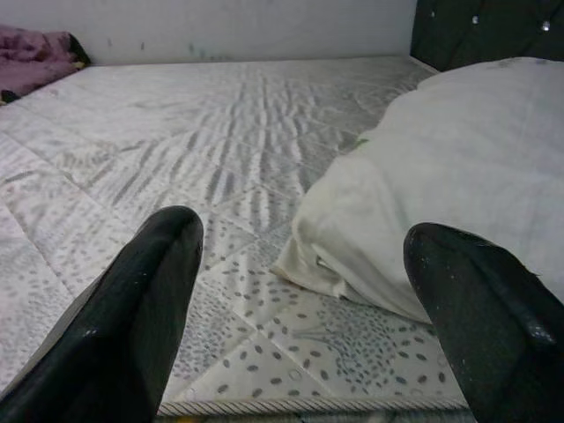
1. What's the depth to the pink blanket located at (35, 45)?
Roughly 1275 mm
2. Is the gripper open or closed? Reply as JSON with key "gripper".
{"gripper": "open"}
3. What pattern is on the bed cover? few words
Small dark spots with diagonal quilting
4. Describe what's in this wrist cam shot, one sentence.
Two black gripper fingers point toward a bed with a spotted quilted cover, with a white pillow or cloth on the right and a pinkish-purple fabric at the far left.
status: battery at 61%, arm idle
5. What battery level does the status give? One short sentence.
The battery is at 61%.
